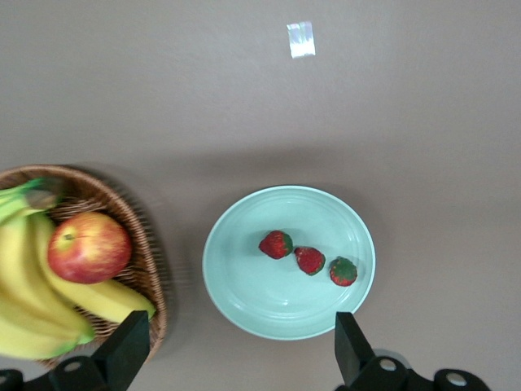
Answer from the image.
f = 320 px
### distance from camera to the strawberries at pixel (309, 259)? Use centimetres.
~35.2 cm

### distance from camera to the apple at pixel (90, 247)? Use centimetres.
~30.6 cm

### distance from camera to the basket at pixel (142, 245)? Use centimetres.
~34.5 cm

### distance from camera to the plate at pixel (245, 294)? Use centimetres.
~39.3 cm

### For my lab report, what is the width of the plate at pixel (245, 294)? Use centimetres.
~19.7 cm

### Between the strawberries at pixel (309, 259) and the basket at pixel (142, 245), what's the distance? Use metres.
~0.185 m

